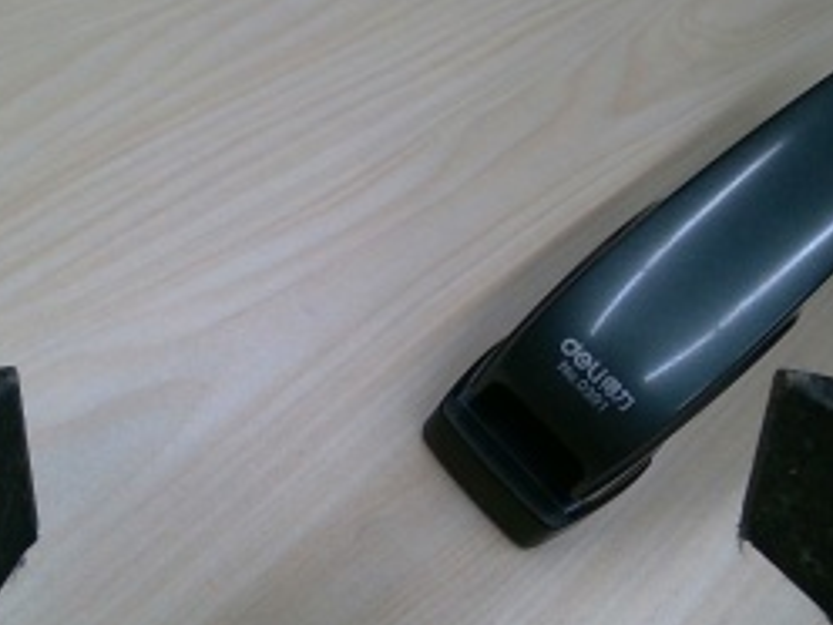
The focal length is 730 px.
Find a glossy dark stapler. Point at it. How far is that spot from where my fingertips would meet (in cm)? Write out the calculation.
Where the fingertips would meet: pixel (404, 406), depth ≈ 11.2 cm
Glossy dark stapler: pixel (700, 294), depth ≈ 17.1 cm
Forward = object depth − fingertip depth = 17.1 − 11.2 = 5.9 cm
Right of the fingertips ≈ 7.5 cm
Down from the fingertips ≈ -2.5 cm
Distance = √(forward² + right² + down²) = √(5.9² + 7.5² + (-2.5)²) = 9.9 cm
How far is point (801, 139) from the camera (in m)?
0.181
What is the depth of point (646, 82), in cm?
29.9
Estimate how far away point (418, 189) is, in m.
0.248
